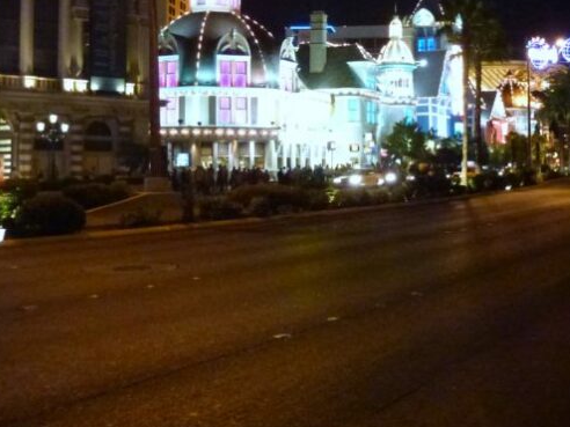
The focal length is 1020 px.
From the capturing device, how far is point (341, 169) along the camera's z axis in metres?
64.4

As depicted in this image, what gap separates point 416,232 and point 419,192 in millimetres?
20513

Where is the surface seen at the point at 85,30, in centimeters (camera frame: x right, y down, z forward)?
(-1212, -1113, 6210)

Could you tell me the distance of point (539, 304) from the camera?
1288 cm

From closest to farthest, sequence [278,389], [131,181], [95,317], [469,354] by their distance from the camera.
[278,389]
[469,354]
[95,317]
[131,181]

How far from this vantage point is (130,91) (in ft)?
210

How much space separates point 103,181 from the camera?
4466 centimetres

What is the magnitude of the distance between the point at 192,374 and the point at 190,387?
18.6 inches

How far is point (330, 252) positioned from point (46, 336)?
986 cm

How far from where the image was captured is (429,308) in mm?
12464

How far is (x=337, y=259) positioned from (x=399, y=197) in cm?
2391

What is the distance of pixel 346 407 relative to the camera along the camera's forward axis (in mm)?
7635

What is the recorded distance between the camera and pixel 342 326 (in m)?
11.1

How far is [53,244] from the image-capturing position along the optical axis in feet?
75.1

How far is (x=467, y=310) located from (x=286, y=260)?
617 cm

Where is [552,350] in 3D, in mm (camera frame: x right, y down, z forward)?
(2607, 1334, 9939)

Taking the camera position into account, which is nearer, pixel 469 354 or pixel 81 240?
pixel 469 354

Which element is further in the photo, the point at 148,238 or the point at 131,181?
the point at 131,181

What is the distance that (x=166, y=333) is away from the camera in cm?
1056

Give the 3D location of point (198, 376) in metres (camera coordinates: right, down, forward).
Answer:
(-0.71, 1.34, 8.59)

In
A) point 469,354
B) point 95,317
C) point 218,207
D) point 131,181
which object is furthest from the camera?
point 131,181

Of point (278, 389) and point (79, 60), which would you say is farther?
point (79, 60)

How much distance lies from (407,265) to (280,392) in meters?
9.43
